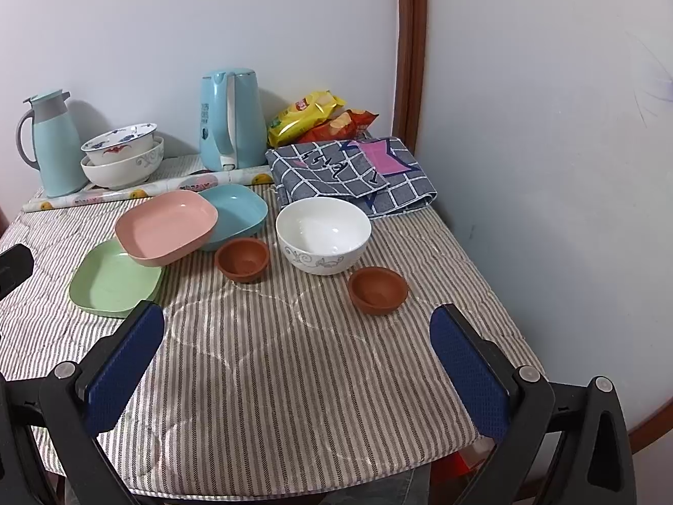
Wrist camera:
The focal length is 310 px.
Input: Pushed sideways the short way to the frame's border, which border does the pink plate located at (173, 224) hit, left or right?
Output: left
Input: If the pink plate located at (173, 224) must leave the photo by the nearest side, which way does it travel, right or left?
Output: left
